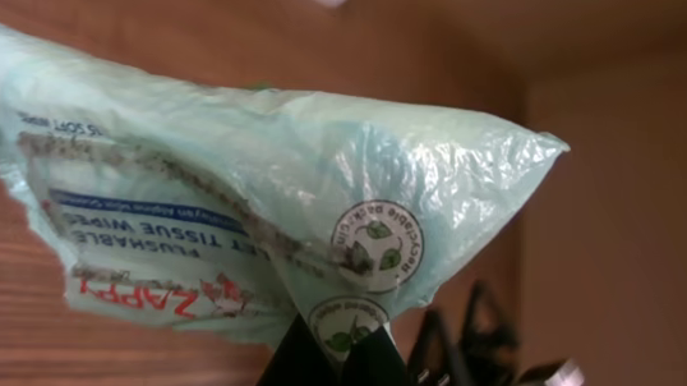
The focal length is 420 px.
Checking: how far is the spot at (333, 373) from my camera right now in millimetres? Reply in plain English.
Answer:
The spot at (333, 373) sits about 72 mm away.
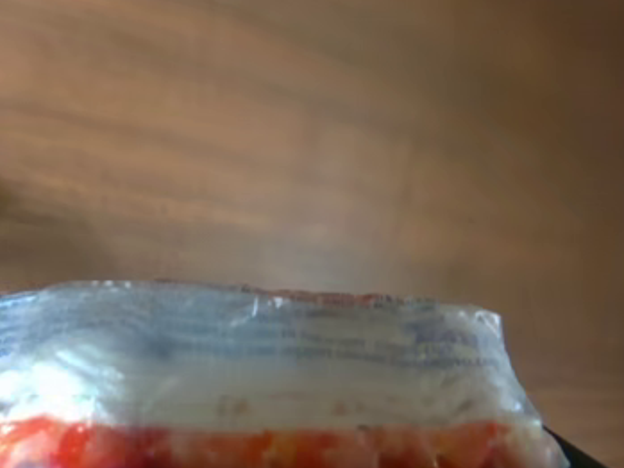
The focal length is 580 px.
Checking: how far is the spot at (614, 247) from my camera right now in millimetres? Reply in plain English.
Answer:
The spot at (614, 247) sits about 698 mm away.
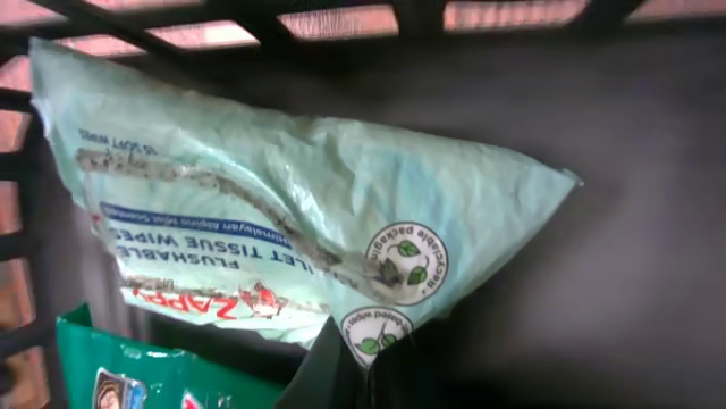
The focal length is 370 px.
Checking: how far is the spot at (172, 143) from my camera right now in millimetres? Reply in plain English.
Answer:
The spot at (172, 143) sits about 92 mm away.
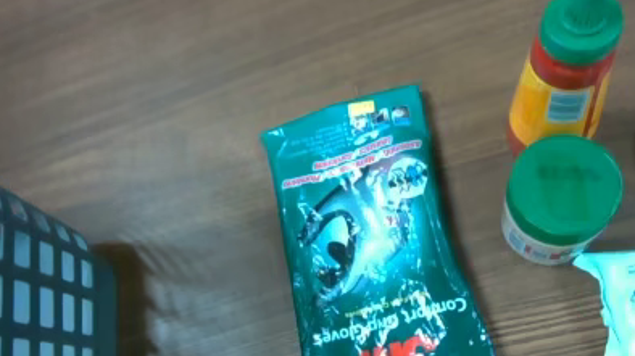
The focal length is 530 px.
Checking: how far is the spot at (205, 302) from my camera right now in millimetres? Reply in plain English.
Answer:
The spot at (205, 302) sits about 436 mm away.
